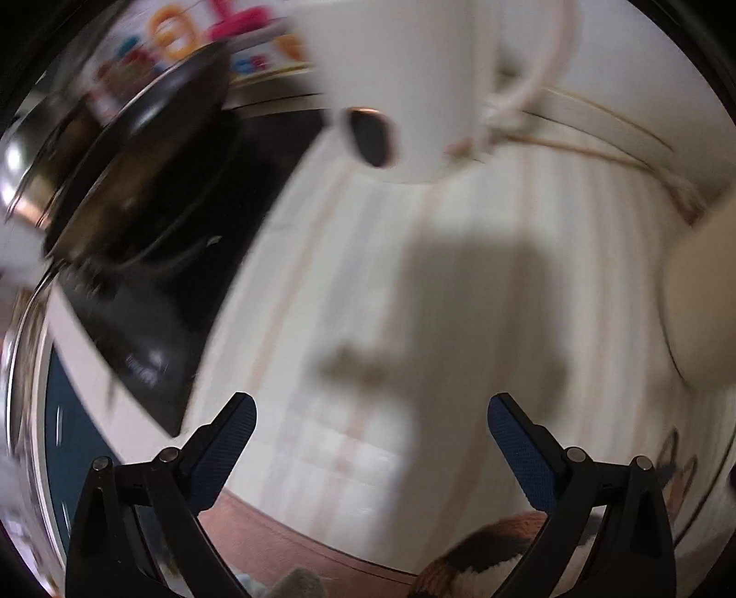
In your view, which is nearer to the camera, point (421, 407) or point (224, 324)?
point (421, 407)

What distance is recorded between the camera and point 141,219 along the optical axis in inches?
6.68

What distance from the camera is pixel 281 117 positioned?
29.6cm

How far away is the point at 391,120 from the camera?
168 millimetres

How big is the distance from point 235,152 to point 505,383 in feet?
1.005

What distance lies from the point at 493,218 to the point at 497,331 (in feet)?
0.308

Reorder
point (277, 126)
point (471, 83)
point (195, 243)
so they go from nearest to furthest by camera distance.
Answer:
1. point (471, 83)
2. point (195, 243)
3. point (277, 126)

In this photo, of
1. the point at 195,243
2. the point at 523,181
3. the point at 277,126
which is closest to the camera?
the point at 523,181

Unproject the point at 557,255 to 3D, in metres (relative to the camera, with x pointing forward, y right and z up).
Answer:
(0.186, 0.149, 0.046)

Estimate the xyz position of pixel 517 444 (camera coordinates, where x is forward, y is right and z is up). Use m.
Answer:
(0.079, 0.050, -0.045)

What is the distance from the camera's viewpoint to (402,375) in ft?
0.601

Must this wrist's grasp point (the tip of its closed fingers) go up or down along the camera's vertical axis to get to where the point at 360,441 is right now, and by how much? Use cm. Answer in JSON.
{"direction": "down", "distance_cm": 5.2}

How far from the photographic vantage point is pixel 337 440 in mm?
177

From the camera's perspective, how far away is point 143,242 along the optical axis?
0.625 feet

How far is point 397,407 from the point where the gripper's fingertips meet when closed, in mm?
57

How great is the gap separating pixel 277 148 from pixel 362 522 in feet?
1.213

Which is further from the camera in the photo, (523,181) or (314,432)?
(523,181)

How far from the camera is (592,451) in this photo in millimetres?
138

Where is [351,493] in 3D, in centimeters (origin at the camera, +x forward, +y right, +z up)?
(16.4, -1.3, -12.4)

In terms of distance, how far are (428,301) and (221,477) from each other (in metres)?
0.164

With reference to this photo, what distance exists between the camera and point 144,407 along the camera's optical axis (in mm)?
208

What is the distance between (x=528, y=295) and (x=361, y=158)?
0.175 meters

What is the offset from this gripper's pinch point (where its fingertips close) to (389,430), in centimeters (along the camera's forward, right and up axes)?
(4.3, 1.3, -4.3)

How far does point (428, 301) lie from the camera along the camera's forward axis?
7.67 inches

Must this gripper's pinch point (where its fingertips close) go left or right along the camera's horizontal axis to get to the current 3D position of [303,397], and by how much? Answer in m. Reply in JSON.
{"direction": "left", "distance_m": 0.048}

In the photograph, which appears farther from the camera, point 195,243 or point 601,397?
point 195,243
